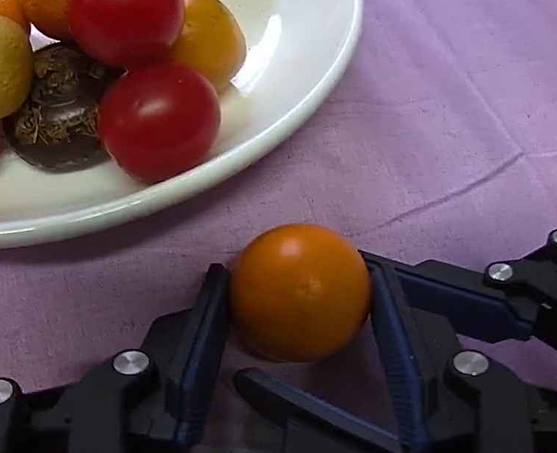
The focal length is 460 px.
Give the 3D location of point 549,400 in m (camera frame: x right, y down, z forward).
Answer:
(0.051, 0.035, 0.072)

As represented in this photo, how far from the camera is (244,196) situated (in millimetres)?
148

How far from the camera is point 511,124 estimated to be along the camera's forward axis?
19.4cm

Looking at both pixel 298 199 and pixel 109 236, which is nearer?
pixel 109 236

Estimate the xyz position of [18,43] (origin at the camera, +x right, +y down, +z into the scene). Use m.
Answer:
(-0.068, -0.044, 0.096)

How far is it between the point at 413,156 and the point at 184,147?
99 millimetres

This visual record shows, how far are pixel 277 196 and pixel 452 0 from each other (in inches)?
6.72

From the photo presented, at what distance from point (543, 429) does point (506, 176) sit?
5.41 inches

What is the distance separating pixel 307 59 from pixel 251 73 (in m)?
0.022

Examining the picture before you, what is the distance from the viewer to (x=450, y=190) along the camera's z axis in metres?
0.170

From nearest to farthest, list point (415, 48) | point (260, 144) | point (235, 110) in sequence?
point (260, 144) < point (235, 110) < point (415, 48)

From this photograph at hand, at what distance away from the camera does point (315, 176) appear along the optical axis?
0.158 metres

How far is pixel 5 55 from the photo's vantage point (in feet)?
0.306

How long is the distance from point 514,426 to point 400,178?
0.381ft

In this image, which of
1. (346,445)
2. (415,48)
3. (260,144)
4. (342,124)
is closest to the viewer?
(346,445)

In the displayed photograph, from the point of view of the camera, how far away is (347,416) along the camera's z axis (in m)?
0.093

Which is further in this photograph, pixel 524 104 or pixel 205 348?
pixel 524 104

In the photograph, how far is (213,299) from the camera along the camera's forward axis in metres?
0.106

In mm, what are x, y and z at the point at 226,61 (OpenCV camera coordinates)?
(-17, -51, 133)

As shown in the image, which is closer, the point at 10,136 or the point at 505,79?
the point at 10,136

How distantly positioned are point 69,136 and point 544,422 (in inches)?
5.07

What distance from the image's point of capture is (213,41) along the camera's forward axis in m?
0.127

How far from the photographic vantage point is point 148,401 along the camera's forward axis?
7.7cm
